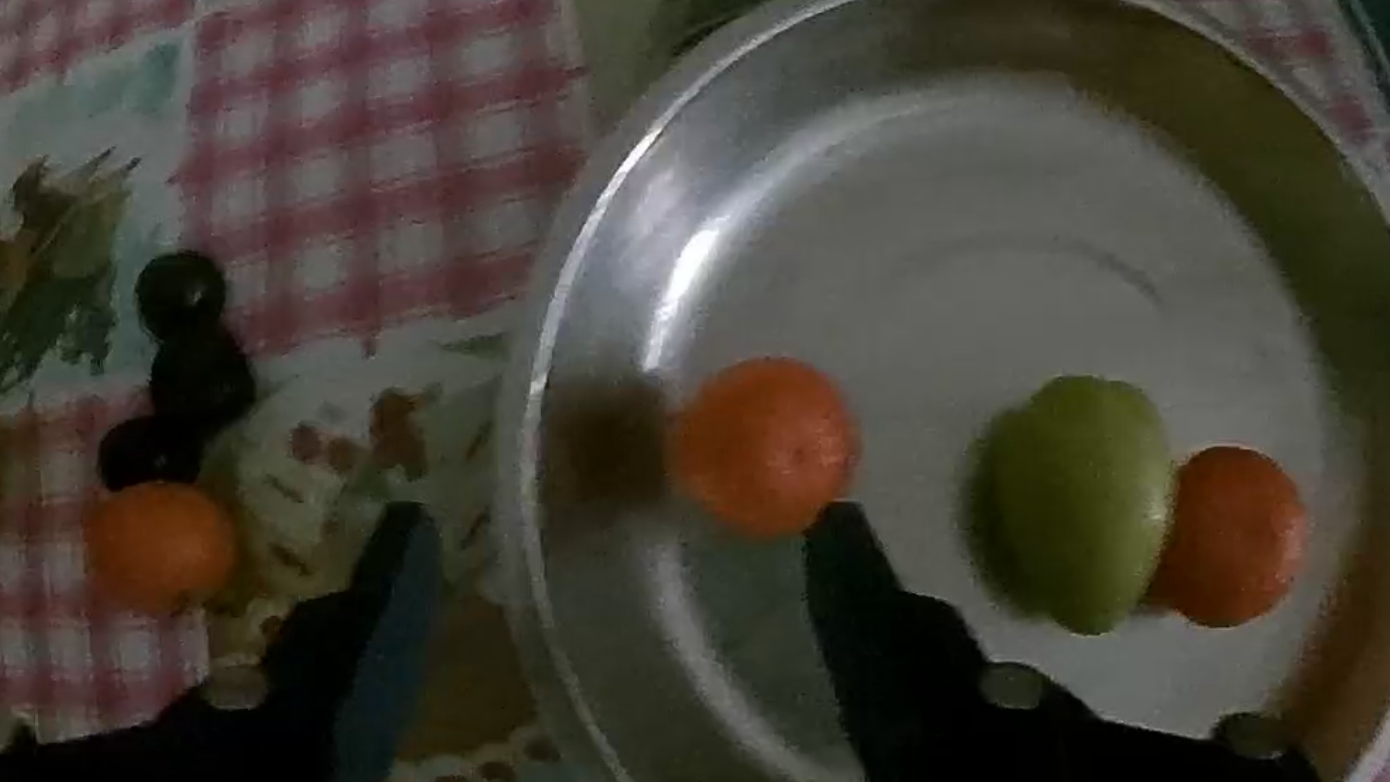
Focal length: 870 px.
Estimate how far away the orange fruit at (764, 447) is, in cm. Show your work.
True size ≈ 3.6 cm
Opposite edges: (709, 511), (827, 377)
Size in the image = √((827 − 709)² + (511 − 377)²) = 179 px
Distance from the camera = focal length × true size ÷ size in the image = 870 × 3.6 ÷ 179 = 17.5 cm
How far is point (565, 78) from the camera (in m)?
0.230
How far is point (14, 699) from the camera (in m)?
0.197
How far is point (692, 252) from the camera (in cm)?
20.1
